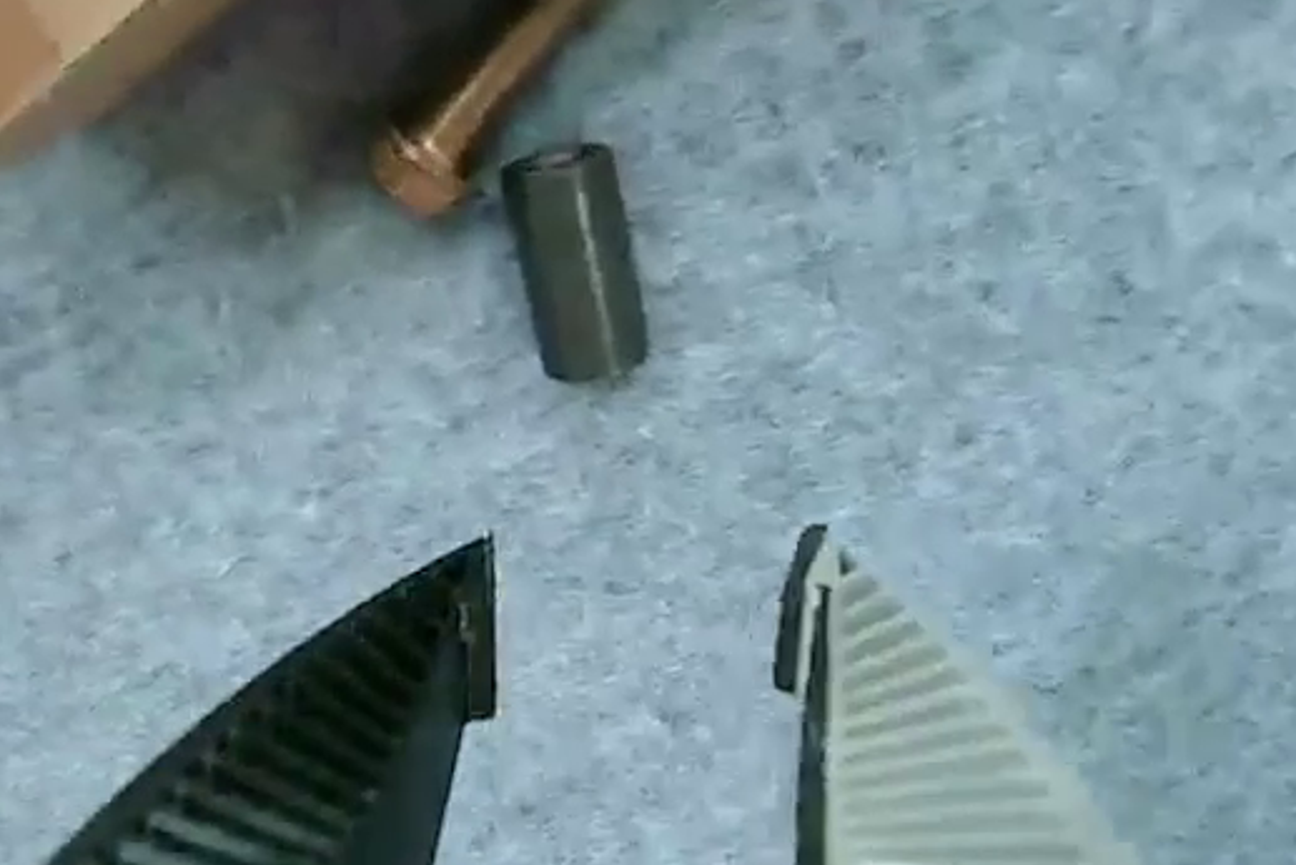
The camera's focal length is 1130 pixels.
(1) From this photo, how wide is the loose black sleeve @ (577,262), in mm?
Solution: 17 millimeters
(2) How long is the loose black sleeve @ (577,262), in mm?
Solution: 35 millimeters
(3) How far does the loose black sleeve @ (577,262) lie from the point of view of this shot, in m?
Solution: 0.164 meters
